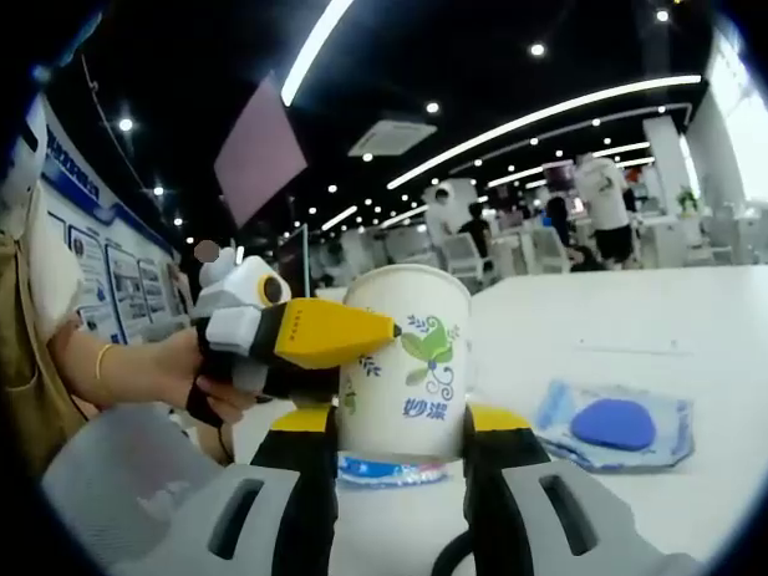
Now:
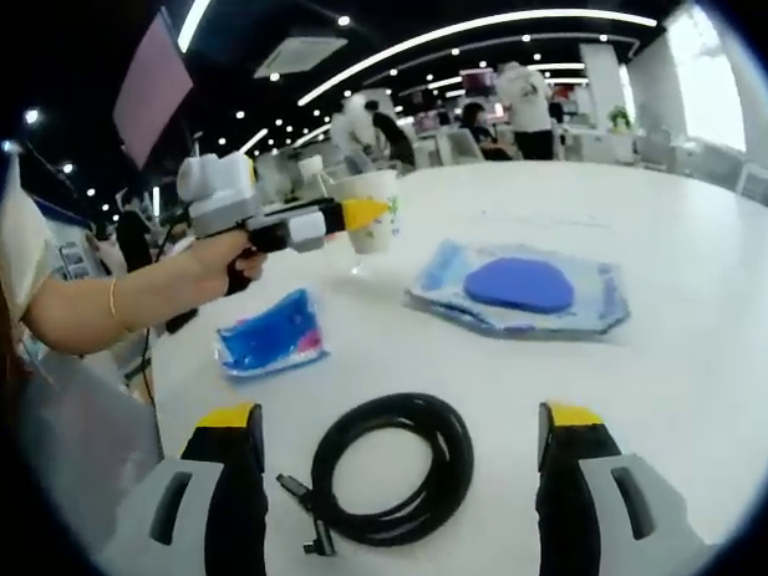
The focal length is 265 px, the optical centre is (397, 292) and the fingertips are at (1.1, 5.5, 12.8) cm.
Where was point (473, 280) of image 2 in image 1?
[578, 421]
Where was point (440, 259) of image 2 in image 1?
[551, 399]
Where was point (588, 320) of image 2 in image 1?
[663, 456]
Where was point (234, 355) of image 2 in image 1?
[349, 460]
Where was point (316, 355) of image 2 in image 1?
[437, 476]
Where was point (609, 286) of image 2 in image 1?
[683, 423]
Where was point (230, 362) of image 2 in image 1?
[345, 467]
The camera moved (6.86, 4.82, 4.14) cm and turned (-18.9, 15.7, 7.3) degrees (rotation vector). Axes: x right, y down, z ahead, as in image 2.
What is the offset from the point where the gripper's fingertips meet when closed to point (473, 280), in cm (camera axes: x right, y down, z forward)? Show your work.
Match in image 1: (578, 421)
Lens distortion: too large to triangulate
Depth by eye ≈ 25.9 cm
Right of the camera ≈ 7.6 cm
Down from the camera ≈ -1.2 cm
Offset = (right, down, depth) - fingertips = (7.6, -1.2, 25.9) - (1.1, 5.5, 12.8) = (6.5, -6.7, 13.1) cm
Between the fingers? no
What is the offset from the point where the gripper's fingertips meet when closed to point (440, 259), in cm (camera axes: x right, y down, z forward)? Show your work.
Match in image 1: (551, 399)
Lens distortion: too large to triangulate
Depth by eye ≈ 29.4 cm
Right of the camera = (x - centre x) × depth / focal length = (440 - 397) × 29.4 / 265 = 4.8 cm
Down from the camera = (y - centre y) × depth / focal length = (259 - 292) × 29.4 / 265 = -3.7 cm
Offset = (right, down, depth) - fingertips = (4.8, -3.7, 29.4) - (1.1, 5.5, 12.8) = (3.7, -9.2, 16.6) cm
Between the fingers? no
